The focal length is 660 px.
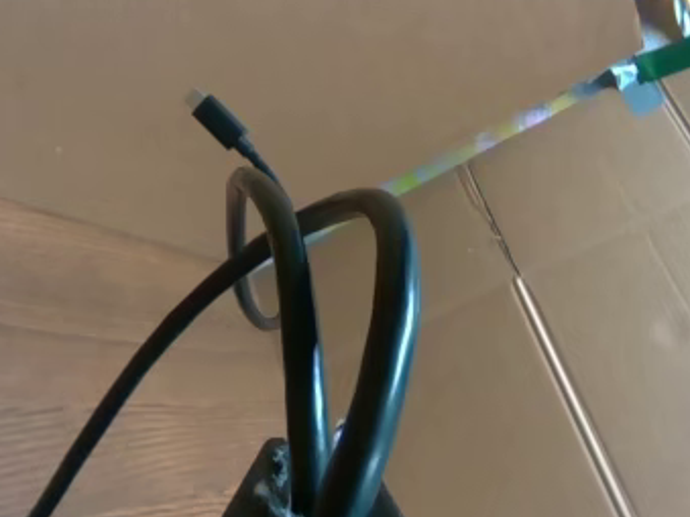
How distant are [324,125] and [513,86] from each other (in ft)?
0.968

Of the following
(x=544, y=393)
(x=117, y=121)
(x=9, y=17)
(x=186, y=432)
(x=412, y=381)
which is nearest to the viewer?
(x=9, y=17)

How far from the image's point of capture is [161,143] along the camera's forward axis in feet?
2.619

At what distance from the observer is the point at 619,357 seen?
98.0cm

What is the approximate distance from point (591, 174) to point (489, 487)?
507 mm

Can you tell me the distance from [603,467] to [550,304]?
0.245m

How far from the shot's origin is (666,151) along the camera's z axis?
3.258ft

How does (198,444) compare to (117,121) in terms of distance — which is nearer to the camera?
(117,121)

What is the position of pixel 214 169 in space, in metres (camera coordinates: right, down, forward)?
(-0.179, -0.121, 0.896)

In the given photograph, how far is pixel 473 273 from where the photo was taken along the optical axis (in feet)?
3.566

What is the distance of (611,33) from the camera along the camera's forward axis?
933 mm

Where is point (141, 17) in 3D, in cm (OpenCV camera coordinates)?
(-19.1, -22.6, 60.6)

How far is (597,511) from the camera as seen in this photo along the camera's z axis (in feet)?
3.149

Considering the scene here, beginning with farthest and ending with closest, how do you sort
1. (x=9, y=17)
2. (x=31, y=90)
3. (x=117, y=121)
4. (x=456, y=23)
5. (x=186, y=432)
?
(x=186, y=432) → (x=456, y=23) → (x=117, y=121) → (x=31, y=90) → (x=9, y=17)

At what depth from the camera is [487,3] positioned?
769mm

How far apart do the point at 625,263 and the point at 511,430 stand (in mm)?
304

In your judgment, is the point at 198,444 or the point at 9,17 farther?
the point at 198,444

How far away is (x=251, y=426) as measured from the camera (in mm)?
1029

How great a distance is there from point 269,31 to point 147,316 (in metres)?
0.449

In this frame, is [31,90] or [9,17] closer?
[9,17]

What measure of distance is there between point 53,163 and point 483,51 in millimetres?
553

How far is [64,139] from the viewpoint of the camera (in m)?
0.724

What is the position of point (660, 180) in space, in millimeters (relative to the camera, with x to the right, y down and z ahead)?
(469, -117, 992)
